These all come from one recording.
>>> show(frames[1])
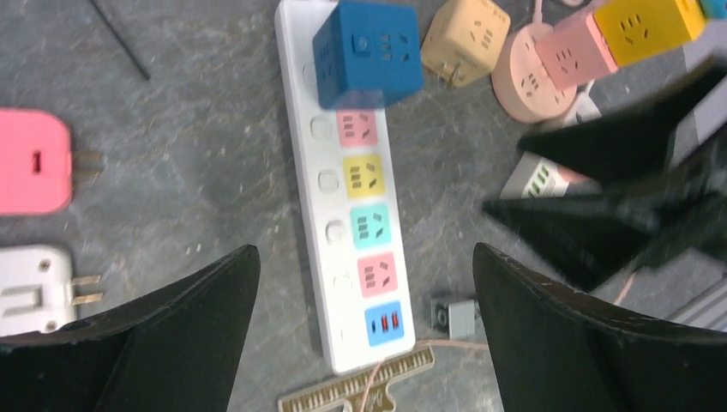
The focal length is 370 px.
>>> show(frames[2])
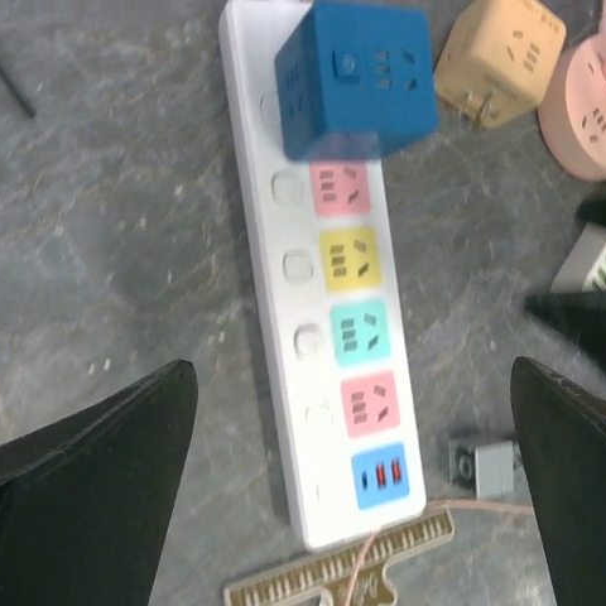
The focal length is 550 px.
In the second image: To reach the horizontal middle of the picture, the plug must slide left.
